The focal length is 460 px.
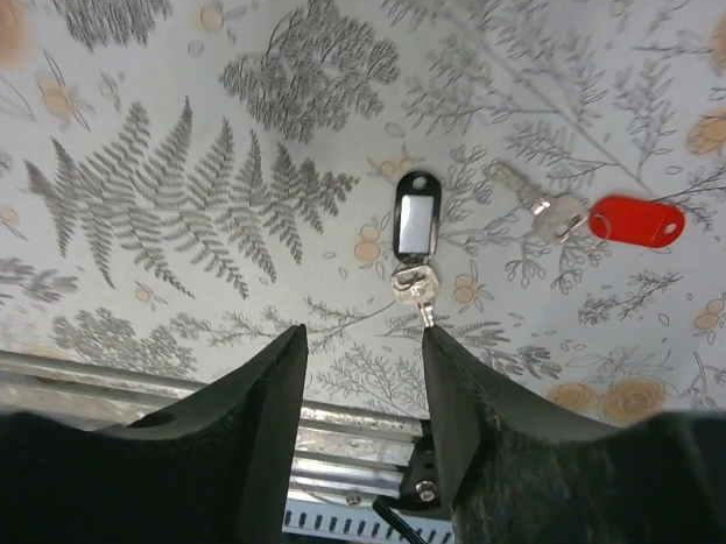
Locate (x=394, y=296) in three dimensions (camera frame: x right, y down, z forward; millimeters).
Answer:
(17, 13, 246)

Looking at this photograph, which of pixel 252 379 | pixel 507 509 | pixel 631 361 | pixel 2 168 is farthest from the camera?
pixel 631 361

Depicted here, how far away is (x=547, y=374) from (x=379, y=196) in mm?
150

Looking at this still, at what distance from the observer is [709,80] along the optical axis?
194 mm

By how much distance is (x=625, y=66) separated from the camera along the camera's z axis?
0.630 ft

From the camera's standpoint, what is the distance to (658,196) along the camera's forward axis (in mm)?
218

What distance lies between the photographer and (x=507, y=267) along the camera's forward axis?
0.237 m

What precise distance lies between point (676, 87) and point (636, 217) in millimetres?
59

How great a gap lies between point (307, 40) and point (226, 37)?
0.109ft

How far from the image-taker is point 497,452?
0.065m

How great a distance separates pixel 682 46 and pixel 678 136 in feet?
0.126

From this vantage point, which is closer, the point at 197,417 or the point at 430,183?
the point at 197,417

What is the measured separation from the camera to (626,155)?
209 millimetres

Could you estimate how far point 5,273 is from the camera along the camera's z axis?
0.243 m

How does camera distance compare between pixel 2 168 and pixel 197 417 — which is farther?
pixel 2 168

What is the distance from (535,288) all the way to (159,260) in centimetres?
19.9

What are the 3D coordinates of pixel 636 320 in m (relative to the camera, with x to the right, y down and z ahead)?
(0.153, 0.027, 0.251)

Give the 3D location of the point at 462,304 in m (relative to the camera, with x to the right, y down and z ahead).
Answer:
(0.054, 0.018, 0.248)

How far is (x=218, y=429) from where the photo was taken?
0.221 feet

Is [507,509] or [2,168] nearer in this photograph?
[507,509]

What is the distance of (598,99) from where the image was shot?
0.198 metres

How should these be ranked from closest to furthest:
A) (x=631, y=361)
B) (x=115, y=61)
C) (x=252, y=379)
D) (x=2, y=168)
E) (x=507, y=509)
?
(x=507, y=509) < (x=252, y=379) < (x=115, y=61) < (x=2, y=168) < (x=631, y=361)

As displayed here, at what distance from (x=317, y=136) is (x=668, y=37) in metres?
0.153
